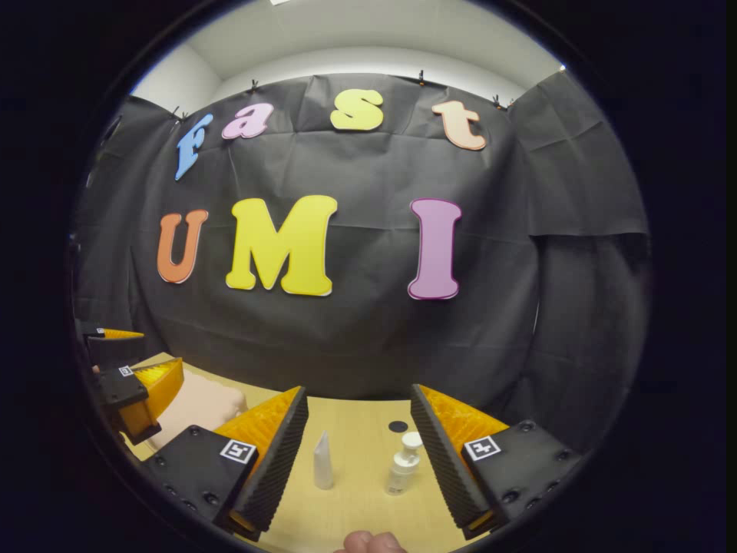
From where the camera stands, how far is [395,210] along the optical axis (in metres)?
0.716

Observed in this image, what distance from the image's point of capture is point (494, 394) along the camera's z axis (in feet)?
2.468

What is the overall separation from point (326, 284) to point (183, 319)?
0.600 metres

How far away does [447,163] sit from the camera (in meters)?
0.740

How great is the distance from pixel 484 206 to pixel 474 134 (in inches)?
14.30

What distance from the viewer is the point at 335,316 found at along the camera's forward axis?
0.708 meters

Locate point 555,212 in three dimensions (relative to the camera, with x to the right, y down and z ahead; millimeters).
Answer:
(687, -287, 715)

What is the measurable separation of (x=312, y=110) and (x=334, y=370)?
1.041 meters

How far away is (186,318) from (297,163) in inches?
29.22

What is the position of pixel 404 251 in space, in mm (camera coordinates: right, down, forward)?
(103, -81, 703)

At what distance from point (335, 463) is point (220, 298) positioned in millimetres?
659

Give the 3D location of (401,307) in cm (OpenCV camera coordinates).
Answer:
(9.7, 9.8, 71.3)

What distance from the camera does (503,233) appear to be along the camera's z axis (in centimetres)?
76.5

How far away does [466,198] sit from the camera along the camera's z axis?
0.732 meters

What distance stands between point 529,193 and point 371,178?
633 mm

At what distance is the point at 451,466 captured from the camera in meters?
0.061

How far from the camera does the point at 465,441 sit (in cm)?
7.6

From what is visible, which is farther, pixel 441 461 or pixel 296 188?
pixel 296 188

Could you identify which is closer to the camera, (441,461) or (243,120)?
(441,461)

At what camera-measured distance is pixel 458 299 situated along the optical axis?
73.3cm
